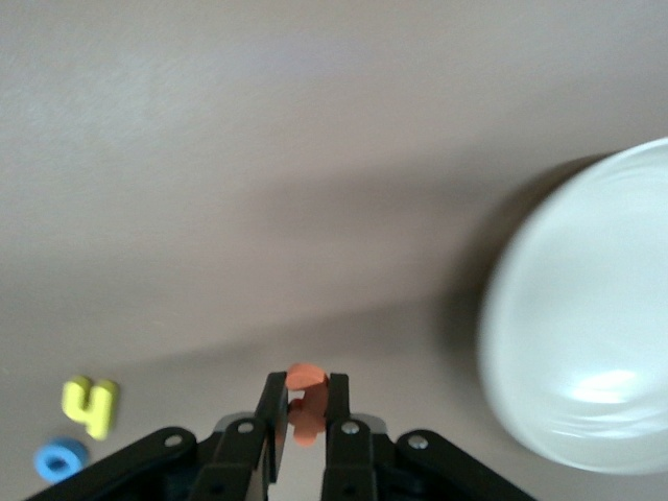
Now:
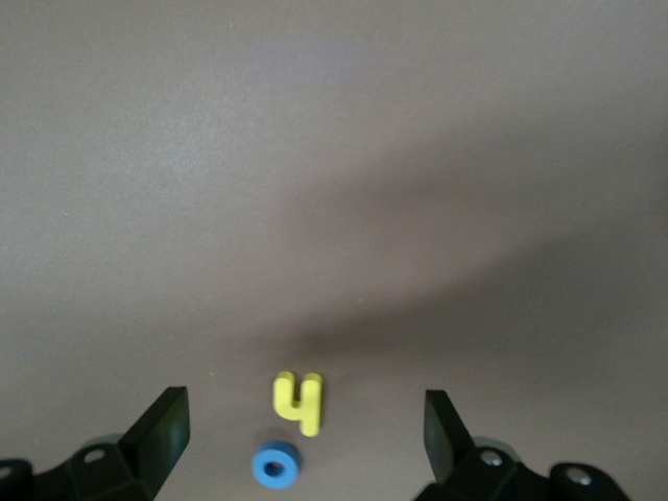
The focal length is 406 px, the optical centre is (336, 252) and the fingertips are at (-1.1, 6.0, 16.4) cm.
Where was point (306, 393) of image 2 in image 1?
[96, 398]
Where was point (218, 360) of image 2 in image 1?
[13, 359]
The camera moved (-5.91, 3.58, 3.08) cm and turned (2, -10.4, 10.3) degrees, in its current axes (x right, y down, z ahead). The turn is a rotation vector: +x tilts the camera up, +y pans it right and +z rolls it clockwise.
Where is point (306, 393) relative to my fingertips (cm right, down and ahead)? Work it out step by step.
Same point in image 1: (96, 398)
Lens distortion: small
Corrected for the turn = (96, 398) rotated by (-2, 10.4, -10.3) degrees = (212, 434)
Shift in x = 212 − 306 = -94 px
Pixels from centre = 212 − 336 = -124 px
Depth = (focal length × move right − pixels from centre × move ahead) ÷ shift = (406 × (-5.91) − (-124) × 3.08) ÷ (-94) = (-2399.46 − (-381.92)) ÷ (-94) = -2017.54 ÷ (-94) = 21.5 cm
Right of the camera = (x − centre x) × depth ÷ focal length = (306 − 336) × 21.5 ÷ 406 = -1.6 cm
Down from the camera = (y − centre y) × depth ÷ focal length = (393 − 252) × 21.5 ÷ 406 = 7.5 cm
Offset = (right, down, depth) − fingertips = (-1.6, 7.5, 21.5) − (-1.1, 6.0, 16.4) = (-0.5, 1.5, 5.1) cm
If I closed now, would that point be between the fingertips? no
